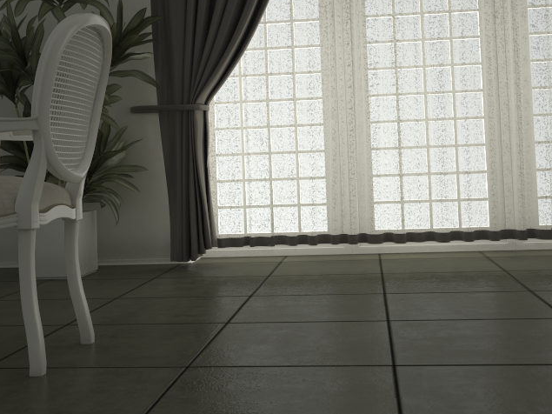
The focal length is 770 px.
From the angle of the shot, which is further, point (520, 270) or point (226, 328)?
point (520, 270)

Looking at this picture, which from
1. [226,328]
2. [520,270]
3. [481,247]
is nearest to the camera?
[226,328]

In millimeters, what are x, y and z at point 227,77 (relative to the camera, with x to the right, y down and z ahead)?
(-285, -753, 4435)

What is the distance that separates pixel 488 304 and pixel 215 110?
223 cm

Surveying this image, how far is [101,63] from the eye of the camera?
254 cm

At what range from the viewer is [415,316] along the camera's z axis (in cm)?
287

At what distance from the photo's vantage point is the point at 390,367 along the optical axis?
2.17 metres

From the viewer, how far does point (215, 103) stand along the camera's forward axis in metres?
4.65

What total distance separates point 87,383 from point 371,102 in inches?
110

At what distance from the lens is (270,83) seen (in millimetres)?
4570

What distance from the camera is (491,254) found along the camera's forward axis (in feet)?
15.2

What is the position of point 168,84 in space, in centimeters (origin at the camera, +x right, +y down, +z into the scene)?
(-65, -73, 454)

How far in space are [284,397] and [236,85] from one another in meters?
2.92

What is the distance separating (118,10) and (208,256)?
165cm

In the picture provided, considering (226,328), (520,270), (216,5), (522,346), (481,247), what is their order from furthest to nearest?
(481,247)
(216,5)
(520,270)
(226,328)
(522,346)

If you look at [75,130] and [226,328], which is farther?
[226,328]

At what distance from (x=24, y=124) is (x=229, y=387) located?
92 cm

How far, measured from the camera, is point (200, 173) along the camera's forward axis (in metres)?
4.38

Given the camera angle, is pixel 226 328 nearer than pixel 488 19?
Yes

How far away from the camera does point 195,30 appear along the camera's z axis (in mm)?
4484

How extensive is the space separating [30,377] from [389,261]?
263 cm

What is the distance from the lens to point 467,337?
2.50 m

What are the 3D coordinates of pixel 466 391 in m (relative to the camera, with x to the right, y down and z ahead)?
(0.46, 0.45, 1.92)
